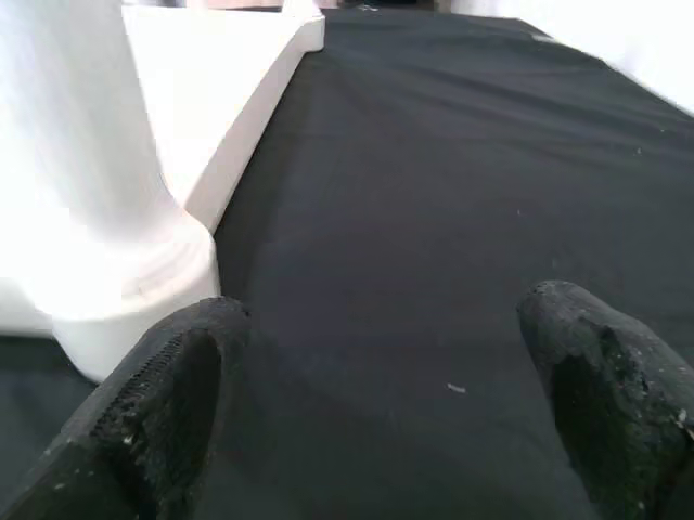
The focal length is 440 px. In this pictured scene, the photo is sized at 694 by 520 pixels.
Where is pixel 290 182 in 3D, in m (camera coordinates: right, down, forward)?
(-0.037, -0.048, 0.292)

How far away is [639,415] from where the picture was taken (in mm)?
62

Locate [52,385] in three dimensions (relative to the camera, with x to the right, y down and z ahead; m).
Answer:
(-0.105, 0.047, 0.158)

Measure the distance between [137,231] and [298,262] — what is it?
0.104 m

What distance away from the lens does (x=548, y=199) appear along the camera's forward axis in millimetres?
287

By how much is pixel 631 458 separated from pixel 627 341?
17 millimetres

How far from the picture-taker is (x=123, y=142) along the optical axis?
0.118 metres

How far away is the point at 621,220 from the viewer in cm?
27.2

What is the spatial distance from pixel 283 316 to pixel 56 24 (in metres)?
0.133

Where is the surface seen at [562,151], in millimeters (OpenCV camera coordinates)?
(169, -81, 347)

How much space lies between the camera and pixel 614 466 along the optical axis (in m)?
0.068

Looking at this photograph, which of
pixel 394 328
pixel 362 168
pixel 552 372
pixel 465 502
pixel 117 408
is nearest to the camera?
pixel 117 408

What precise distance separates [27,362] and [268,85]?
0.846 feet

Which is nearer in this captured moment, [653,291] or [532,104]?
[653,291]

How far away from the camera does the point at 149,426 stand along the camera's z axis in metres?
0.061

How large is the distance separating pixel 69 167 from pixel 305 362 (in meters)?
0.108

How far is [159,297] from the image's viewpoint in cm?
13.7

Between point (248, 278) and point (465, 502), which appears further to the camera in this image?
point (248, 278)

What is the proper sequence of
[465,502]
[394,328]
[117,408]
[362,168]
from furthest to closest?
[362,168]
[394,328]
[465,502]
[117,408]

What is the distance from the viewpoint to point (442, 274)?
0.226 metres

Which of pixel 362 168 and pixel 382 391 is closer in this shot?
pixel 382 391

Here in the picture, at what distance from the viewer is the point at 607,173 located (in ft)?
1.043

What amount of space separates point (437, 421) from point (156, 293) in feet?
0.348
